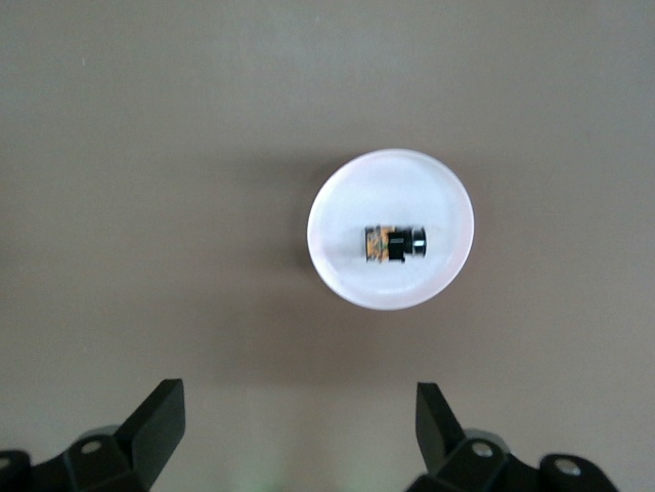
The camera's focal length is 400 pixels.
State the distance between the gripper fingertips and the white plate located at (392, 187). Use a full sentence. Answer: Distance from the claw tips to the white plate located at (392, 187) is estimated at 0.315 metres.
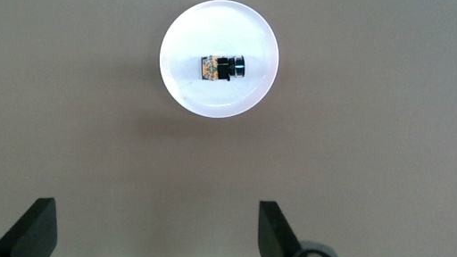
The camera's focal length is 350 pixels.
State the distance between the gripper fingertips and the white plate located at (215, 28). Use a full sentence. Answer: Distance from the claw tips to the white plate located at (215, 28) is estimated at 0.411 metres.
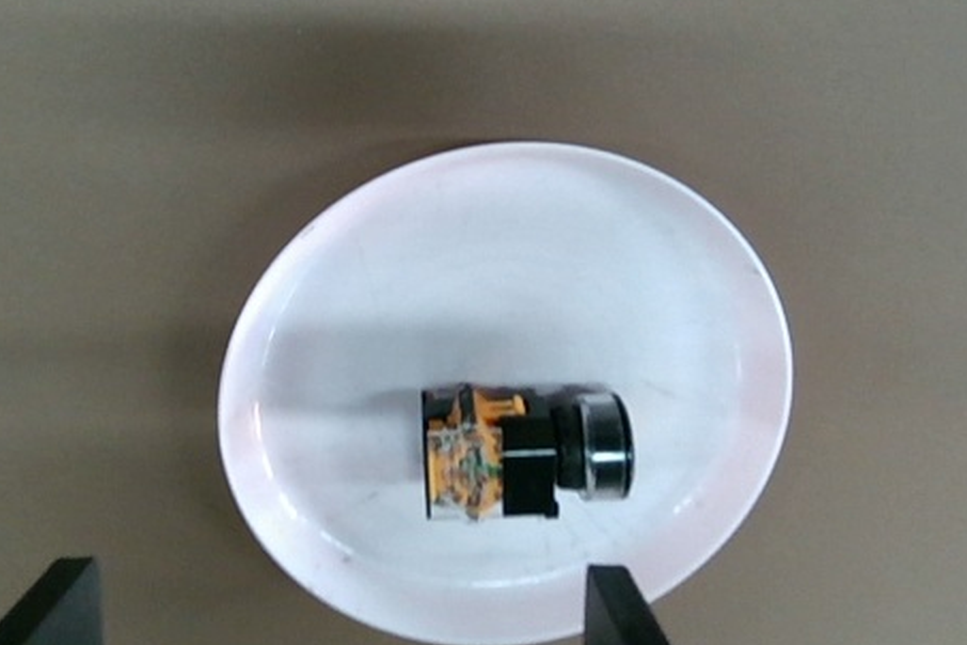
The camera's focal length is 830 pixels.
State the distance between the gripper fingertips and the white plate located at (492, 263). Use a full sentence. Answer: Distance from the claw tips to the white plate located at (492, 263) is estimated at 0.126 metres.
